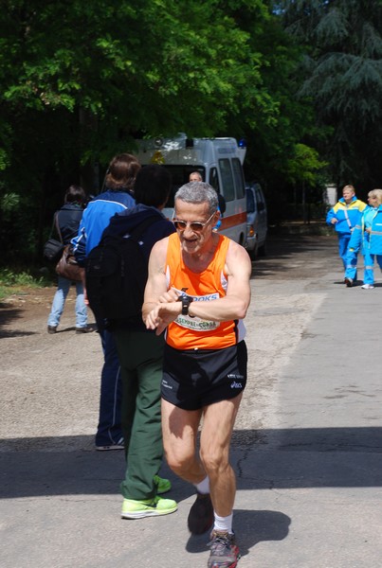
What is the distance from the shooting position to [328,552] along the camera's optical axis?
4.68 m

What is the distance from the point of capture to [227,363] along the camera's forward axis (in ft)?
14.7

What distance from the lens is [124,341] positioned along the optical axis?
552 cm

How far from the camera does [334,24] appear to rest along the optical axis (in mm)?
38781

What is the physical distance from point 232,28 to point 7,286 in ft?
32.1

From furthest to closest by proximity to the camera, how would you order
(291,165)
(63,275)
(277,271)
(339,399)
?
(291,165) → (277,271) → (63,275) → (339,399)

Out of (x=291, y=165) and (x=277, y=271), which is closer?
(x=277, y=271)

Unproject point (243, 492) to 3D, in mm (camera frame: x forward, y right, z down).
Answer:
(5695, 285, 1145)

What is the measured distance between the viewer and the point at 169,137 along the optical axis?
1927 centimetres

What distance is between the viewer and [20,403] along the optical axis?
8281 mm

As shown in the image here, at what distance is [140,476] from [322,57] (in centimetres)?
3607

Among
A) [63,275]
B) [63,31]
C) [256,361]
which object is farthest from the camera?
[63,31]

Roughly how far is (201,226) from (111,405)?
2430 millimetres

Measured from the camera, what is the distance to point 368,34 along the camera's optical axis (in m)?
39.1

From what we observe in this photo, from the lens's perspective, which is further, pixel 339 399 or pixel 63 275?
pixel 63 275

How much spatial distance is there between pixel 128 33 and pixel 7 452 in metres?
12.3

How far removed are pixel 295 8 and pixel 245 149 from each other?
17.8m

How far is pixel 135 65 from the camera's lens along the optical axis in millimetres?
17500

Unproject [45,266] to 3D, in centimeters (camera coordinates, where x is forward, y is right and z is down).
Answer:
(2227, -313, -38)

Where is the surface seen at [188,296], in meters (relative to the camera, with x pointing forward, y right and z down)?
(4.30, -0.01, 0.05)

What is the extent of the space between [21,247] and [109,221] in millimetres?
18514

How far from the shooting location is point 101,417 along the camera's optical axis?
6.62m
